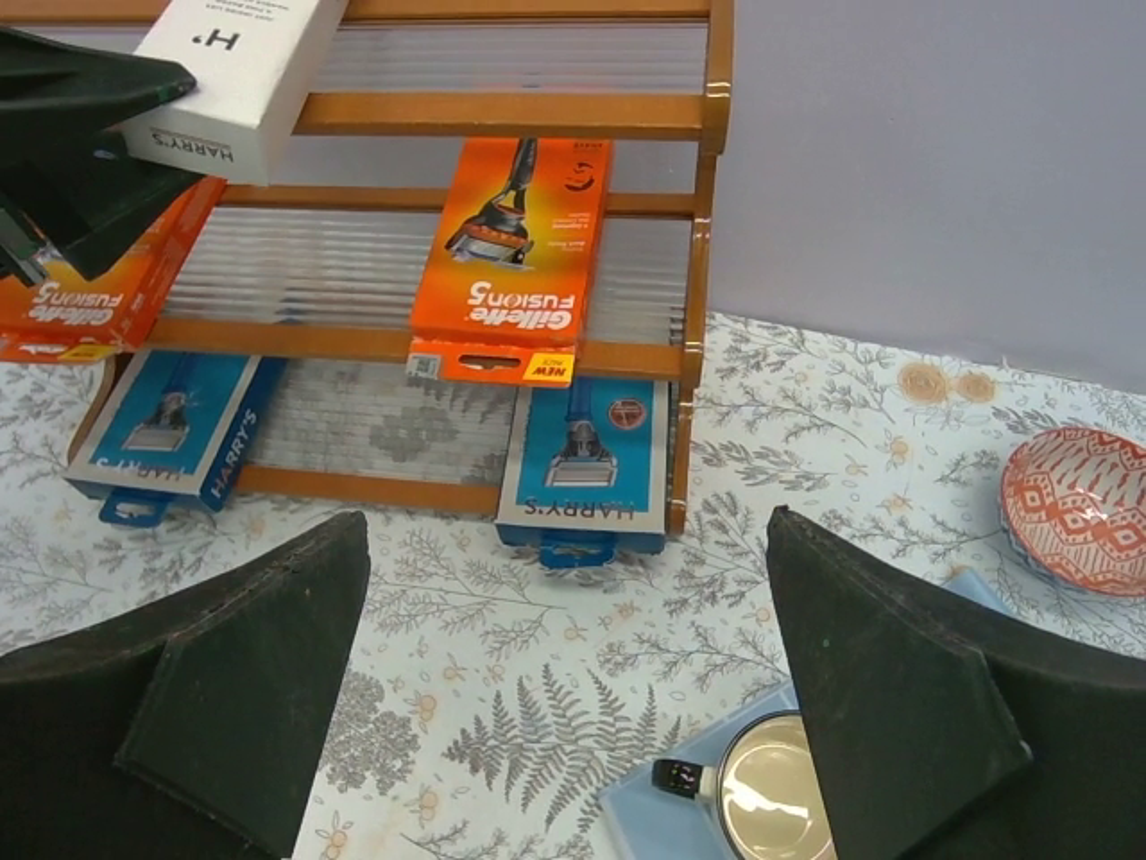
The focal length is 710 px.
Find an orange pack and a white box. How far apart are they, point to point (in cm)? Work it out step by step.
Orange pack: at (507, 278), depth ≈ 41.6 cm
White box: at (253, 52), depth ≈ 28.9 cm
Gap across the image ≈ 11.5 cm
Depth gap = 41.6 - 28.9 = 12.7 cm
Straight-line distance = sqrt(gap across the image^2 + depth gap^2) = sqrt(11.5^2 + 12.7^2) = 17.1 cm
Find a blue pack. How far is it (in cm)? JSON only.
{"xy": [169, 439], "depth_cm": 53.2}
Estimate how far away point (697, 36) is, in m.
0.38
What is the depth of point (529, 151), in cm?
46.3
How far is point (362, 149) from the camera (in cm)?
54.2
